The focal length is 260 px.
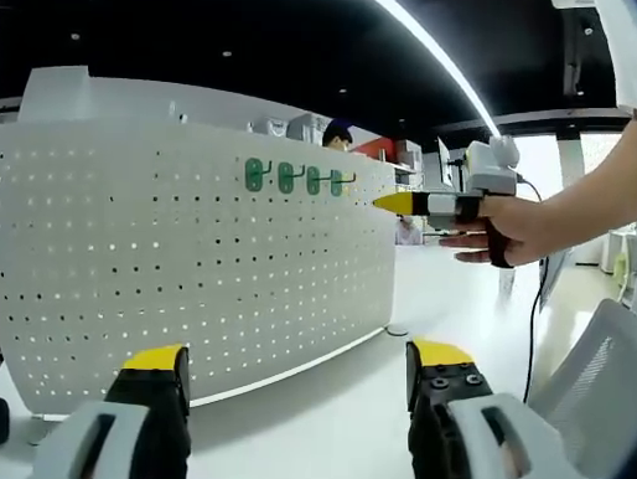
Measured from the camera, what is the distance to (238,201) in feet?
1.039

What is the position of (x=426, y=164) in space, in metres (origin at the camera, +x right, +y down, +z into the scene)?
(2.346, -1.559, 5.112)

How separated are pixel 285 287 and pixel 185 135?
24.7 centimetres

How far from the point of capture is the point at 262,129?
277.3cm

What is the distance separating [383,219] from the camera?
53.4 cm

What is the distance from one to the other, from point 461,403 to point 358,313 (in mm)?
452

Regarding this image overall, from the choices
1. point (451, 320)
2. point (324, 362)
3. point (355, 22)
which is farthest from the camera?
point (355, 22)

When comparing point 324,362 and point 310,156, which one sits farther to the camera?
point 324,362

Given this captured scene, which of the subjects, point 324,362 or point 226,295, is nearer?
point 226,295

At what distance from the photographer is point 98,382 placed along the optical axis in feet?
0.643

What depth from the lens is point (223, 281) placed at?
31.1 cm

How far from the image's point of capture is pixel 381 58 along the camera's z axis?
2467mm

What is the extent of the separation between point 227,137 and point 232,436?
0.374 meters

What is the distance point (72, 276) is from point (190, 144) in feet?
0.678

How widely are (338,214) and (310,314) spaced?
0.566 feet

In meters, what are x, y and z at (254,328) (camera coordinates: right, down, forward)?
(-0.087, 0.125, 0.346)

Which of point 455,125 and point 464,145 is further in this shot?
point 464,145

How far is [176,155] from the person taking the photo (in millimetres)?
257

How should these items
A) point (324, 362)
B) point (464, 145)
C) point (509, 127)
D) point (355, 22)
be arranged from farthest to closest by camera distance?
point (464, 145) → point (509, 127) → point (355, 22) → point (324, 362)

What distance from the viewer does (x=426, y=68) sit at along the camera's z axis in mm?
2622

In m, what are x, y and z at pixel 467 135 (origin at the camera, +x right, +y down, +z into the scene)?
(3.080, -2.020, 4.393)

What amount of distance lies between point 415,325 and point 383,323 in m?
0.086

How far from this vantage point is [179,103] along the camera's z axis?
7.556ft
